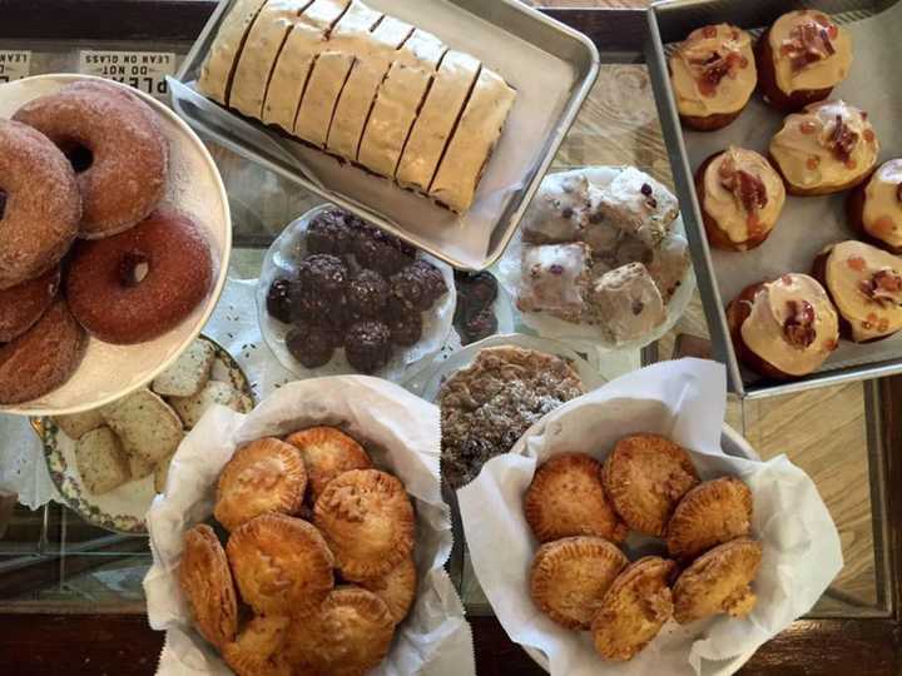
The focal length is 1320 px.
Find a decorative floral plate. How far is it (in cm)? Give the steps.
Pixel: (129, 493)
Endpoints: (67, 503), (244, 376)
Apparent size = sqrt((244 - 67)^2 + (503 - 376)^2) = 218 px
Actual size: about 18.0 cm
Distance = focal length * actual size / apparent size = 1320 * 18.0 / 218 = 109.0 cm
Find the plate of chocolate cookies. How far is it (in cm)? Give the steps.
Pixel: (352, 298)
Endpoints: (262, 273), (450, 326)
Apparent size = sqrt((450 - 262)^2 + (326 - 273)^2) = 195 px
Actual size: about 16.4 cm
Distance = focal length * actual size / apparent size = 1320 * 16.4 / 195 = 111.0 cm
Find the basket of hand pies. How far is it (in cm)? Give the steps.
Pixel: (645, 532)
Endpoints: (465, 525), (837, 540)
Apparent size = sqrt((837 - 465)^2 + (540 - 525)^2) = 372 px
Actual size: about 27.8 cm
Distance = focal length * actual size / apparent size = 1320 * 27.8 / 372 = 98.6 cm
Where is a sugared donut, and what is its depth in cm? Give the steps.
Pixel: (105, 152)
Endpoints: (67, 87), (144, 217)
Apparent size = sqrt((144 - 67)^2 + (217 - 87)^2) = 151 px
Actual size: about 10.6 cm
Distance = focal length * actual size / apparent size = 1320 * 10.6 / 151 = 92.7 cm
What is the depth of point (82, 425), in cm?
108.1
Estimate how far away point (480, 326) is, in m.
1.152
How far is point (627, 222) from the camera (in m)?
1.136
